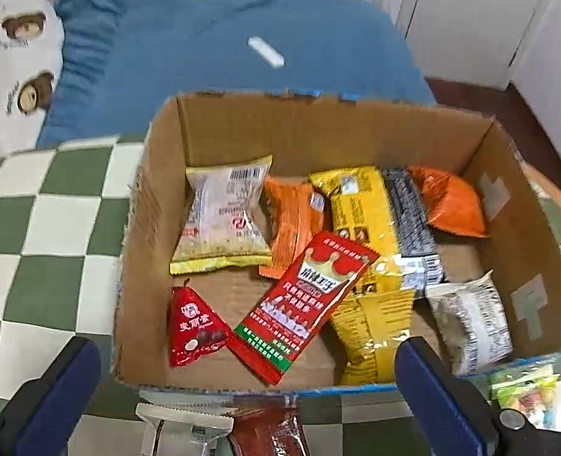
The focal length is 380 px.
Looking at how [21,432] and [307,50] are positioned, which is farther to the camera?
[307,50]

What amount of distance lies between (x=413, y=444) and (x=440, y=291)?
5.42 inches

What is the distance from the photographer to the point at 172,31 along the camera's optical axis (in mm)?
1144

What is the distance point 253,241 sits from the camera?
31.2cm

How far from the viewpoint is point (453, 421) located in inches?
2.99

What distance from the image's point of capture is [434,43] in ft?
5.906

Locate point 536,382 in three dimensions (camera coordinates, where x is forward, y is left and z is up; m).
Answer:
(0.295, -0.263, -0.153)

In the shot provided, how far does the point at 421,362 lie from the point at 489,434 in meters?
0.033

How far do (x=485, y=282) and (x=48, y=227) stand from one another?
17.48 inches

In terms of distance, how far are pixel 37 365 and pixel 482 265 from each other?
453 millimetres

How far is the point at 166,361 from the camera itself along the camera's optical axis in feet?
0.932

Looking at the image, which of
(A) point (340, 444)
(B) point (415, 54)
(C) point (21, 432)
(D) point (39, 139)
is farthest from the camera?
(B) point (415, 54)

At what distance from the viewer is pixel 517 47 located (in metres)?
1.792

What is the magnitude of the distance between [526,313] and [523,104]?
2325 mm

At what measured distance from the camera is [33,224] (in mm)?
343

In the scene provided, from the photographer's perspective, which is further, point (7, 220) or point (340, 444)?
point (7, 220)

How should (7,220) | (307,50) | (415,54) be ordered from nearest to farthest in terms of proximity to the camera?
(7,220) → (307,50) → (415,54)

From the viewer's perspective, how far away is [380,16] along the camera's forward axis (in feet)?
4.365

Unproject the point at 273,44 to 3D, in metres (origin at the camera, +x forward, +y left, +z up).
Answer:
(1.156, 0.013, 0.610)

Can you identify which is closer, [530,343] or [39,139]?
[530,343]

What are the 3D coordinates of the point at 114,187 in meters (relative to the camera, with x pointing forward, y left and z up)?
(0.379, 0.178, 0.044)

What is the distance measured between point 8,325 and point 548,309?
491mm

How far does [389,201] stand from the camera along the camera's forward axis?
35.7 centimetres
